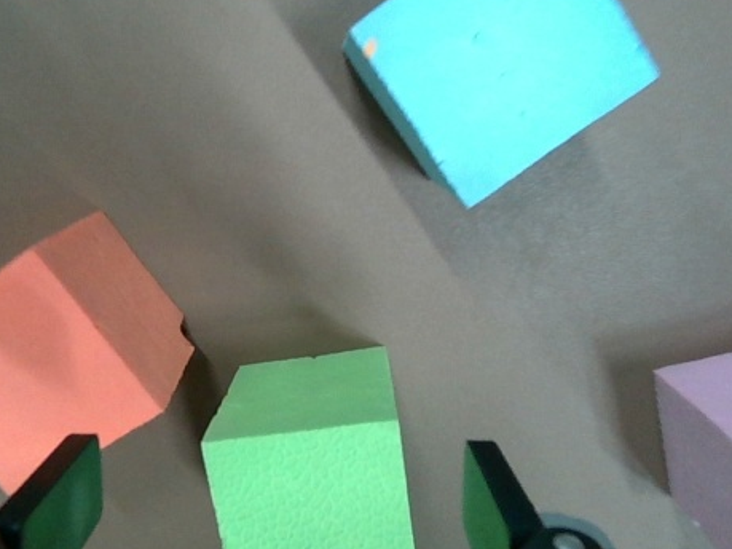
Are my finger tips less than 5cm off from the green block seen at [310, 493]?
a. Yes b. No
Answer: a.
